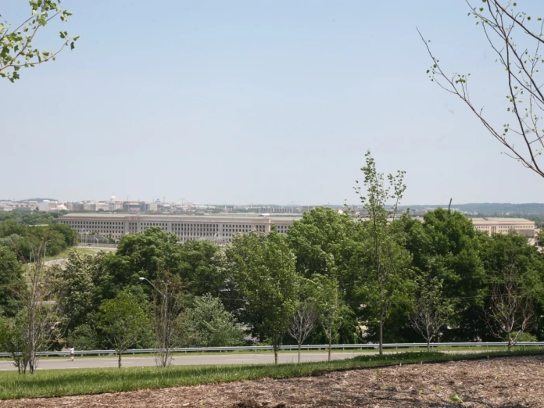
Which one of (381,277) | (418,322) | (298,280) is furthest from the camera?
(418,322)

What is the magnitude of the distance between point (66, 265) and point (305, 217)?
1992cm

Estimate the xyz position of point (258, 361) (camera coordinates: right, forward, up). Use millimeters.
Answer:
(-682, 29479, -7844)

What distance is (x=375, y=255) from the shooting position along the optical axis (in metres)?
19.5

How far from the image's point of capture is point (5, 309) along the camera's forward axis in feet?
158

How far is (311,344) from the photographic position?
39840 millimetres

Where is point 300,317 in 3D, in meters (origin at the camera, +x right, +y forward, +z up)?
(1.41, 29.27, -5.62)

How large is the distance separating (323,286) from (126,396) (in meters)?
18.7

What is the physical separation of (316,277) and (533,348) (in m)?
12.5

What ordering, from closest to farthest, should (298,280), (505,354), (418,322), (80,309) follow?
(505,354)
(298,280)
(418,322)
(80,309)

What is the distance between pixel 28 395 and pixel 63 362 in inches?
1020

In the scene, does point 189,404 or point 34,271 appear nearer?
point 189,404

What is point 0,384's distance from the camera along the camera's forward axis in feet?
35.9

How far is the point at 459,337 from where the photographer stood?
40.8 meters

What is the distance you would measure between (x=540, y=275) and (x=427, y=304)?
987 centimetres

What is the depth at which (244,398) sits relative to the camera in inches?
355

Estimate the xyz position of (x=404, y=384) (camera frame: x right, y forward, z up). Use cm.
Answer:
(227, 1017, -309)

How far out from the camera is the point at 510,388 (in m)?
9.70

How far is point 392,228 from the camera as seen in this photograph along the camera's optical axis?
19.9 m

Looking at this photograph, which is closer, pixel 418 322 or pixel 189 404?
pixel 189 404

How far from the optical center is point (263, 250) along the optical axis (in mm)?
21857

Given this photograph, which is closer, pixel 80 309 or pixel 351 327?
pixel 351 327

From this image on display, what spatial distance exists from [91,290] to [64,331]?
19.0 ft
